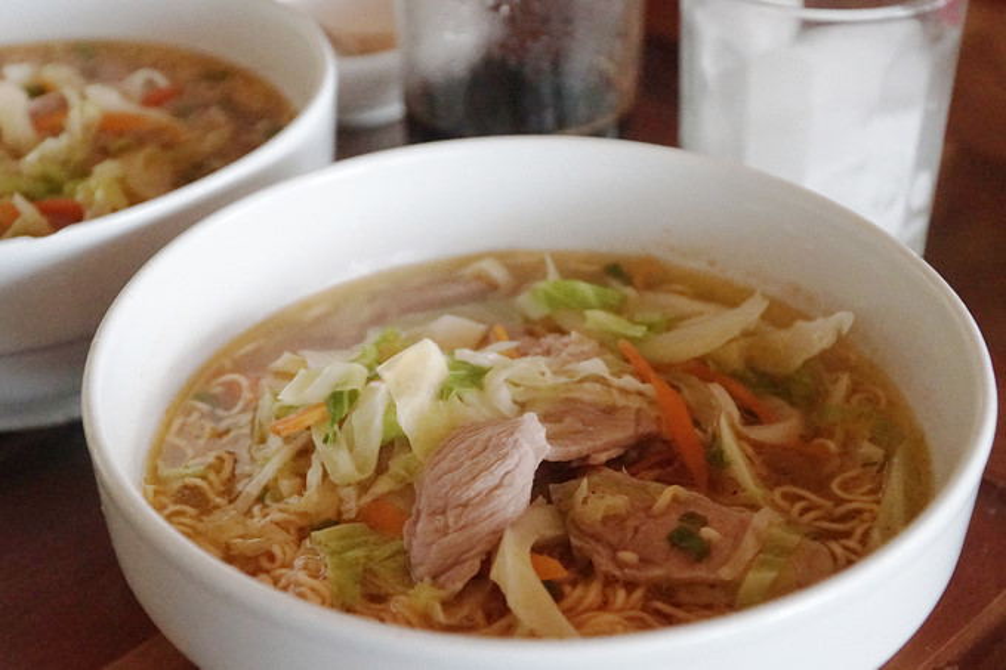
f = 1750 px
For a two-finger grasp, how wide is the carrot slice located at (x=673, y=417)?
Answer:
6 millimetres
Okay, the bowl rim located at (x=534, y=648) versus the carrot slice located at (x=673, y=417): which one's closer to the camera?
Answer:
the bowl rim
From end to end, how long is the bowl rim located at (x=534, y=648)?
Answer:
152 millimetres
